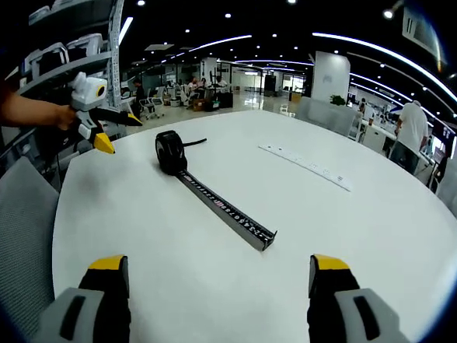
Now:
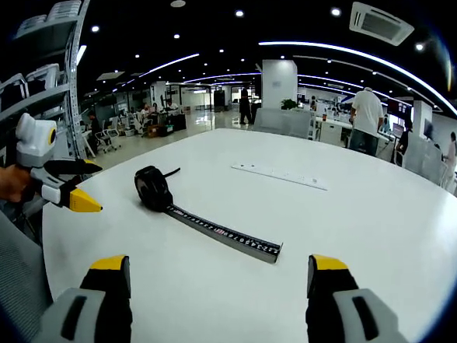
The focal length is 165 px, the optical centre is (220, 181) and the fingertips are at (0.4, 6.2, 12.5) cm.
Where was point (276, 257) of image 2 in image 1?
[265, 245]
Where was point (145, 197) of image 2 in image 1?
[162, 159]
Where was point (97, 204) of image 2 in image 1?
[112, 148]
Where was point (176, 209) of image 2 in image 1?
[186, 175]
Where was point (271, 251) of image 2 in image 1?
[262, 237]
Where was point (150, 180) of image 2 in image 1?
[167, 142]
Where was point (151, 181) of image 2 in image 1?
[168, 144]
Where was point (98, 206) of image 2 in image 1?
[112, 150]
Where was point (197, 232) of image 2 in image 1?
[198, 200]
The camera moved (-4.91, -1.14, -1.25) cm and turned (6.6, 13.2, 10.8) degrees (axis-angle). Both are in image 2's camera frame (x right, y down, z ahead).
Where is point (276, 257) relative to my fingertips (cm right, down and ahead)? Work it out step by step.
Match in image 1: (265, 245)
Lens distortion: significant, but it mostly cancels in the depth
Corrected for the turn = (265, 245) rotated by (-6.6, -13.2, -10.8) degrees = (240, 258)
Shift in x = 240 − 276 = -36 px
Pixels from centre = 240 − 220 = 20 px
Depth = (focal length × move right − pixels from centre × move ahead) ÷ shift = (165 × (-4.91) − 20 × (-1.25)) ÷ (-36) = (-810.15 − (-25)) ÷ (-36) = -785.15 ÷ (-36) = 21.8 cm
Right of the camera ≈ 8.3 cm
Down from the camera ≈ 11.4 cm
From the fingertips = (right, down, depth) − fingertips = (8.3, 11.4, 21.8) − (0.4, 6.2, 12.5) = (7.9, 5.2, 9.3) cm
Would closing now pinch that exact spot? no
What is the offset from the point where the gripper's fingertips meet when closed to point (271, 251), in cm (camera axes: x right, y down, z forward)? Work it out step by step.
Match in image 1: (262, 237)
Lens distortion: too large to triangulate
Depth ≈ 21.4 cm
Right of the camera ≈ 7.3 cm
Down from the camera ≈ 10.1 cm
From the fingertips = (right, down, depth) − fingertips = (7.3, 10.1, 21.4) − (0.4, 6.2, 12.5) = (6.9, 3.9, 8.9) cm
Would closing now pinch that exact spot? no
